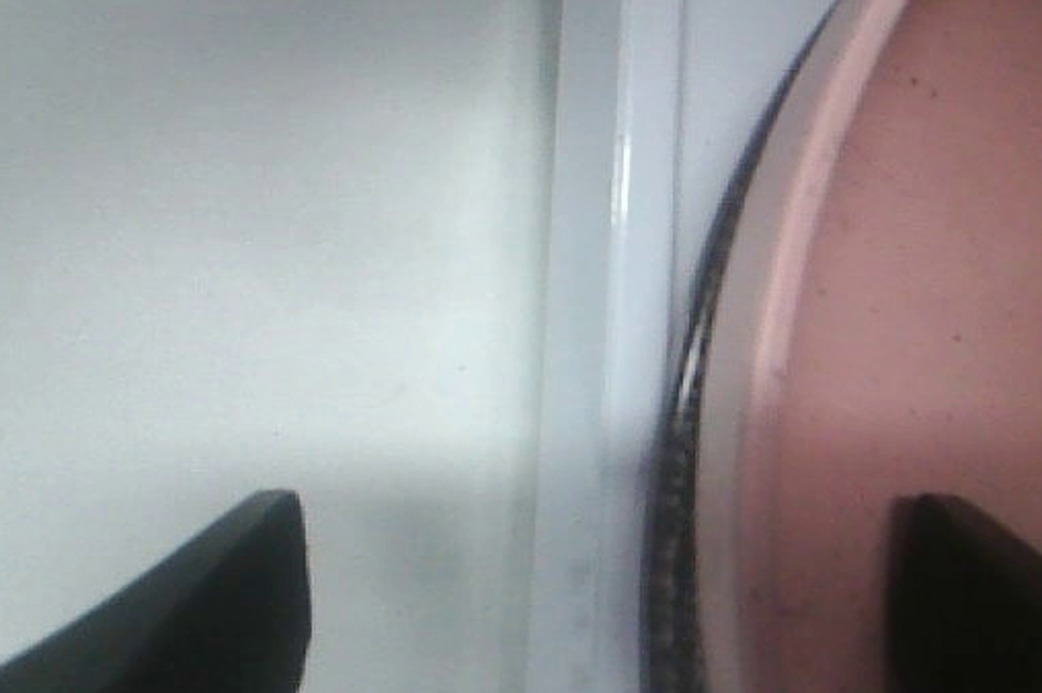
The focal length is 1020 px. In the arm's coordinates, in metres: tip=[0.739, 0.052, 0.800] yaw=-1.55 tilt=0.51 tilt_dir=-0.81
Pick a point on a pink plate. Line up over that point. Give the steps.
Pink plate: at (928, 363)
Going straight down, the gripper lands at: (602, 571)
Offset right in the image ≈ 0.036 m
Offset up in the image ≈ 0.024 m
Image right, in the arm's axes = (cos(yaw), sin(yaw)) = (cos(-1.55), sin(-1.55)) = (0.021, -1.000)
Image up, in the arm's axes = (-sin(yaw), cos(yaw)) = (1.000, 0.021)
Move = offset right × image right + offset up × image up = 0.036 × (0.021, -1.000) + 0.024 × (1.000, 0.021) = (0.025, -0.035) m
New position = tip + move = (0.739, 0.052) + (0.025, -0.035) = (0.764, 0.017) m
Distance to move = √(0.025² + (-0.035)²) = 0.043 m
Lined up before moving (within 0.02 m)? 0.043 ≥ 0.02, so no
